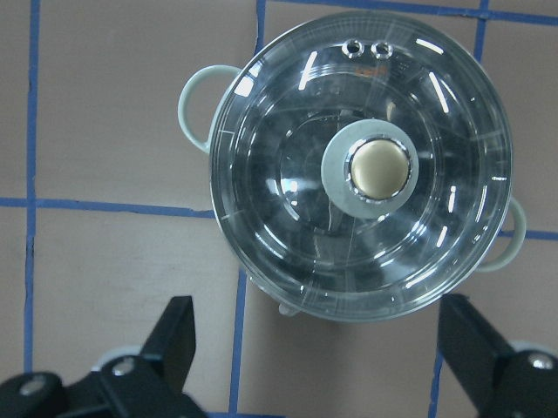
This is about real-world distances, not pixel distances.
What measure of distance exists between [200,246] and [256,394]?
0.619 feet

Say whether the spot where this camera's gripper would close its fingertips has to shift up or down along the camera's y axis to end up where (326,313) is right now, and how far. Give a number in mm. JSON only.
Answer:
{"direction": "down", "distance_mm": 45}

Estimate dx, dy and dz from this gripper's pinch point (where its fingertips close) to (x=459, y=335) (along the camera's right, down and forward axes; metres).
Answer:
(0.043, 0.001, -0.032)

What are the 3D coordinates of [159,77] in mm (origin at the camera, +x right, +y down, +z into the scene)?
(-136, -140, 440)

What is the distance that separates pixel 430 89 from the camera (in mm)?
339

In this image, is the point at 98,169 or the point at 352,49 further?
the point at 98,169

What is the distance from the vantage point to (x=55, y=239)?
45.4cm

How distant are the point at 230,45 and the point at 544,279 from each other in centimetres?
44.8

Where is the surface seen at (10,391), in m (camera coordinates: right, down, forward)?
(-0.062, 0.041, 0.091)

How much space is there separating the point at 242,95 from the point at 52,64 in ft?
0.835

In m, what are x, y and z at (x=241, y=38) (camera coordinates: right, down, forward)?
(-0.048, -0.182, 0.438)

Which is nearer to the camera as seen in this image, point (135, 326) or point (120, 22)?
point (120, 22)

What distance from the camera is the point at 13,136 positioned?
0.441m

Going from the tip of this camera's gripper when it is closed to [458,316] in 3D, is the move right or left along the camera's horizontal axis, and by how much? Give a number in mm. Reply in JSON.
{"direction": "right", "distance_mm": 43}

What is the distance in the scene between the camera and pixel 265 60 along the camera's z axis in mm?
313

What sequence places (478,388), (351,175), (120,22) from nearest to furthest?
(478,388)
(351,175)
(120,22)

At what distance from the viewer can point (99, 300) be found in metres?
0.464

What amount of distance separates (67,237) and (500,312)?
1.661 feet

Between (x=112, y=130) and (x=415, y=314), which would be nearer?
(x=112, y=130)

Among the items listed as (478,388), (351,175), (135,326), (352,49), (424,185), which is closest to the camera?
(478,388)

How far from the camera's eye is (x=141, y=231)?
17.99 inches

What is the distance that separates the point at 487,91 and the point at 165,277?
0.371 m

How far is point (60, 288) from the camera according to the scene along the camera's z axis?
18.13 inches

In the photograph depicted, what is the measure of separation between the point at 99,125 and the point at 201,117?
0.364 ft

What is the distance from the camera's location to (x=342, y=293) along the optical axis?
0.336 meters

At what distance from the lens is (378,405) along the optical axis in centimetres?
48.8

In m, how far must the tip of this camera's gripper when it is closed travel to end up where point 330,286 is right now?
0.186
